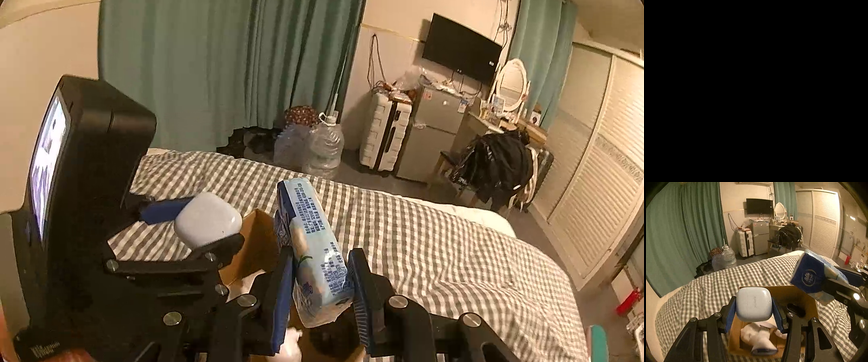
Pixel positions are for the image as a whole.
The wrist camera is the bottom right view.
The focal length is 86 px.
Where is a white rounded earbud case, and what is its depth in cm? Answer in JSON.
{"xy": [753, 304], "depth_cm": 9.5}
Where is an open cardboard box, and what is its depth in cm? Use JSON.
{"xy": [797, 292], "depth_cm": 23.7}
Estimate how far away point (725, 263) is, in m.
1.54
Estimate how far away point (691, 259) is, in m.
1.47
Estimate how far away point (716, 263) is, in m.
1.61
